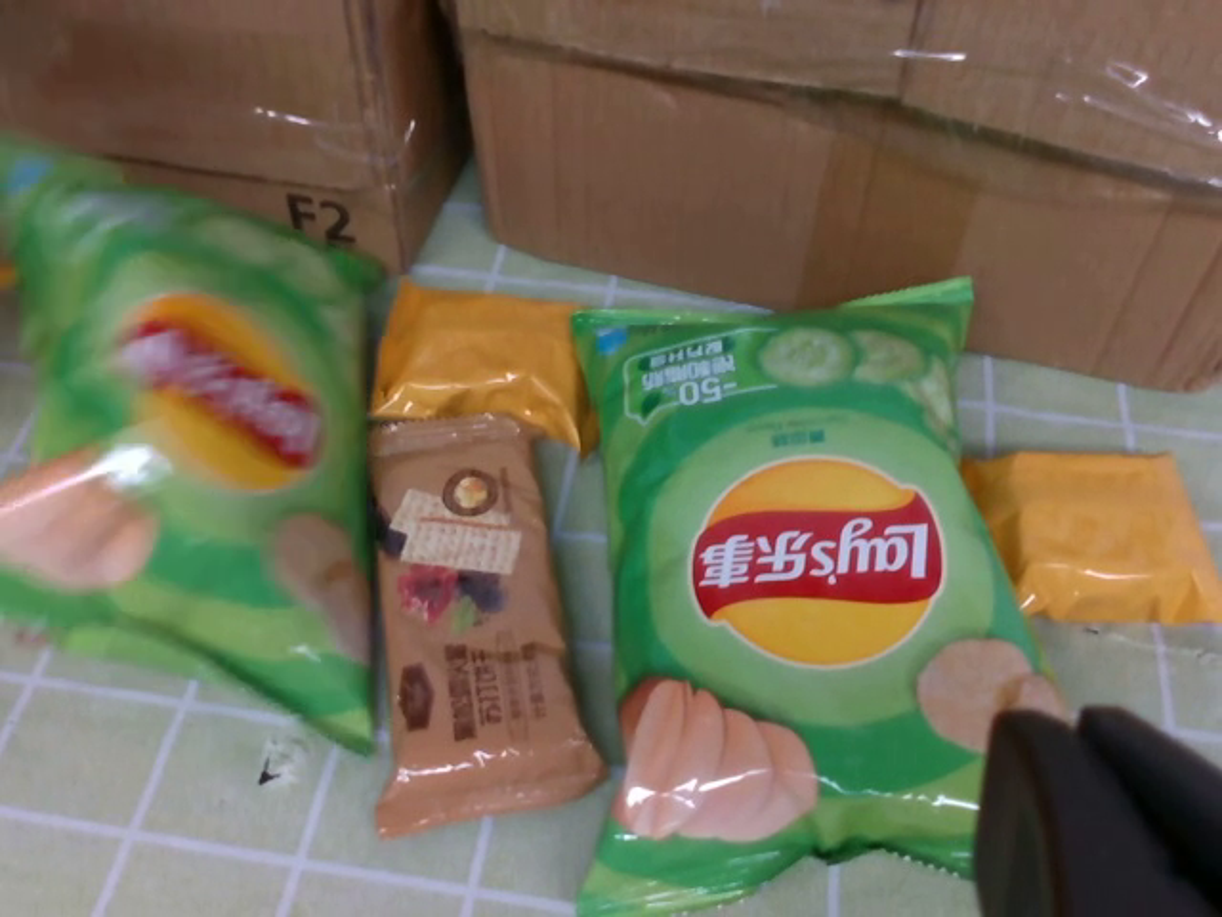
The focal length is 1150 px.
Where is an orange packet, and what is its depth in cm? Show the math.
Position in the image: (1096, 533)
Endpoints: (1090, 622), (1093, 456)
Span in pixels = √((1093 − 1090)² + (622 − 456)²) = 166 px
Real span ≈ 5.5 cm
Depth = focal length × real span / span in pixels = 1150 × 5.5 / 166 = 38.1 cm
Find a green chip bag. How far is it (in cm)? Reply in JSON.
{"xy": [825, 648], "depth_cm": 30.1}
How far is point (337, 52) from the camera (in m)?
0.38
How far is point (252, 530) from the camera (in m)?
0.33
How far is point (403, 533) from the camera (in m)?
0.36
